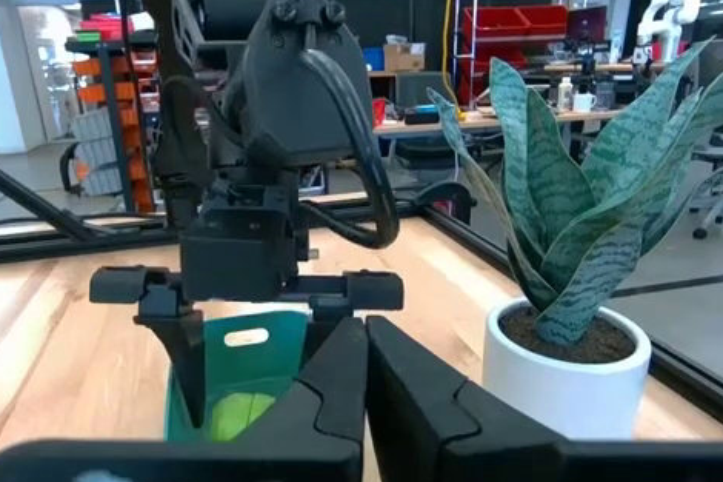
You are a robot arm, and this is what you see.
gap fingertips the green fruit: 8.8 inches
